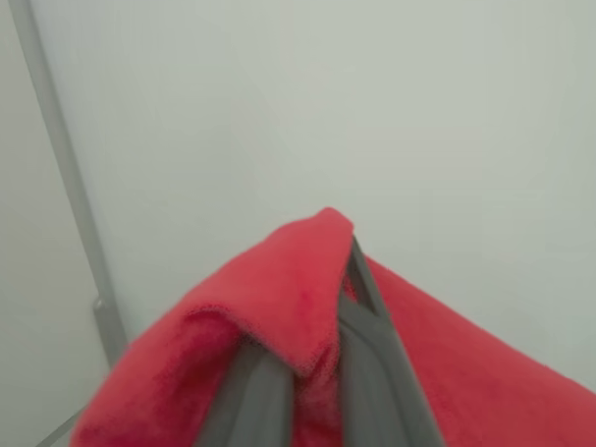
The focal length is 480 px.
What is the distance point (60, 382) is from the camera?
781 mm

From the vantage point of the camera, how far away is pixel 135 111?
687 mm

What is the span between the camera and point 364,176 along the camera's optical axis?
0.568 metres

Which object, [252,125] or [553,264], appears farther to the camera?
[252,125]

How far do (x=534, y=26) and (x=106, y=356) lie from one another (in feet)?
2.661

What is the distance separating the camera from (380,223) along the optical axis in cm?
58.3

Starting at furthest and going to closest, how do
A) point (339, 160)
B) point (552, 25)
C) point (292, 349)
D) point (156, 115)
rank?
point (156, 115) → point (339, 160) → point (552, 25) → point (292, 349)

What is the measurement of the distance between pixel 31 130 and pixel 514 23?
2.146ft

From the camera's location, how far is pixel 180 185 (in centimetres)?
70.3

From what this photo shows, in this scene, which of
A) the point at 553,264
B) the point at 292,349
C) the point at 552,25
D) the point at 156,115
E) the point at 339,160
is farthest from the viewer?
the point at 156,115

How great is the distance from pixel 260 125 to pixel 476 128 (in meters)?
0.255

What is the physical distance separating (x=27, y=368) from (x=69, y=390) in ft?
0.307

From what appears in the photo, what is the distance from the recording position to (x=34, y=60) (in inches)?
27.88

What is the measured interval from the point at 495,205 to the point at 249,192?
307mm

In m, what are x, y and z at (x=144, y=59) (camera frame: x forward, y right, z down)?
(0.646, -0.204, -0.220)

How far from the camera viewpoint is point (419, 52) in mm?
489

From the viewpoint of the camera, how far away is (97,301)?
0.832 m

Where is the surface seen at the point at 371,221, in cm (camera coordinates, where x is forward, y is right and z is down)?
(58.7, 8.9, -0.3)

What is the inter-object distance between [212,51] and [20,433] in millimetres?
631

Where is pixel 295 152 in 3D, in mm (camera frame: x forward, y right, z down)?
(598, -4, -87)

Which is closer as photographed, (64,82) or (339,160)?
(339,160)

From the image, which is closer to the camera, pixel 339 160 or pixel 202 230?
pixel 339 160

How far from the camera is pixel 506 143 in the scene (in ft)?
1.594
